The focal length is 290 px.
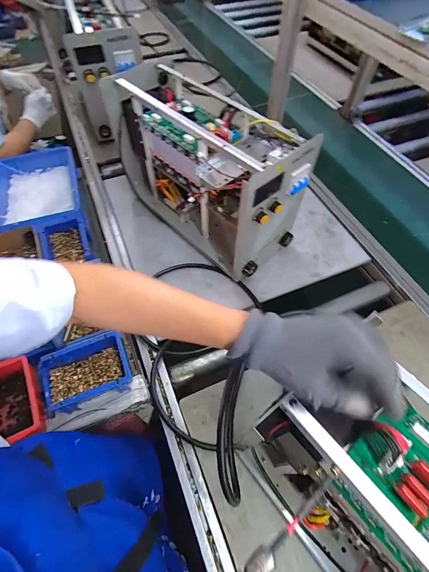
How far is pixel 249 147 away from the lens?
2.112 feet

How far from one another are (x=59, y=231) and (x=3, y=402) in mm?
396

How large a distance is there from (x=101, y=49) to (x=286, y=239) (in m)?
0.720

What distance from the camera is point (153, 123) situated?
0.642 meters

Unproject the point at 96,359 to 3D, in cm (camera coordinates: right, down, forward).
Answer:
(-23.2, 14.3, 57.8)

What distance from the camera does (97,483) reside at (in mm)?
394

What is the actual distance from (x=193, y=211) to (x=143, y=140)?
217 mm

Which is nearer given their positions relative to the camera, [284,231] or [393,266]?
[284,231]

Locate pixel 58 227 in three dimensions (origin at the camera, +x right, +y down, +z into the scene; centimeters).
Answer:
(-38.2, -14.4, 72.1)

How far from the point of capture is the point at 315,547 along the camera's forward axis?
46.3 cm

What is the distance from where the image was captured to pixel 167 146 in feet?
2.391

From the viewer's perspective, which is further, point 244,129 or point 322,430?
point 244,129

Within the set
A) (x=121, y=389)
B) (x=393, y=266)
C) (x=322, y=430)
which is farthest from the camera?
(x=393, y=266)

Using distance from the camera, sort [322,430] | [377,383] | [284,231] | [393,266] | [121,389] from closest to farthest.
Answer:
1. [377,383]
2. [322,430]
3. [121,389]
4. [284,231]
5. [393,266]

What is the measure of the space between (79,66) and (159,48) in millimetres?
809

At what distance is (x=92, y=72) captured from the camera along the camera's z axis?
0.884 metres

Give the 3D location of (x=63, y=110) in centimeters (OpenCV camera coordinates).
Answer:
(-52.5, -61.3, 101.9)

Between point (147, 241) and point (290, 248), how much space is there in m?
0.386

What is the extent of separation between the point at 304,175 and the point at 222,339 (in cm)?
44.0

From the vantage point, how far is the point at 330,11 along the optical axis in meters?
0.687

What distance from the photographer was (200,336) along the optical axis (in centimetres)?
28.6

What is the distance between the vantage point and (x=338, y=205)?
0.904 metres

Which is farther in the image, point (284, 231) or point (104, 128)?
point (104, 128)
